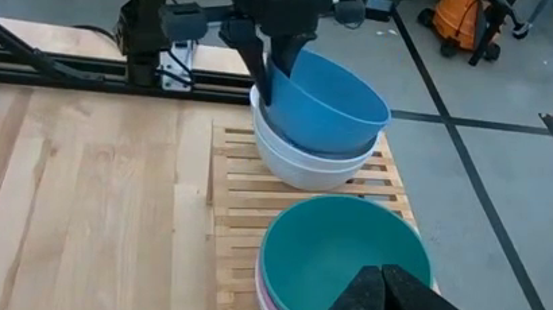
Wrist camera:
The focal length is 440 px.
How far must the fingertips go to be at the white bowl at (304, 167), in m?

0.374

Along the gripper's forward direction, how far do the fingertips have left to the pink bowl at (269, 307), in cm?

21.4

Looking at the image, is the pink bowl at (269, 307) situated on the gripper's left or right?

left

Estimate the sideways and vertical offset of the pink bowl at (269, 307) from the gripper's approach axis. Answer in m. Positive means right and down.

(-0.064, 0.147)

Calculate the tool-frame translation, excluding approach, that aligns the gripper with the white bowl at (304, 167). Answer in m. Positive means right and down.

(-0.043, 0.069)

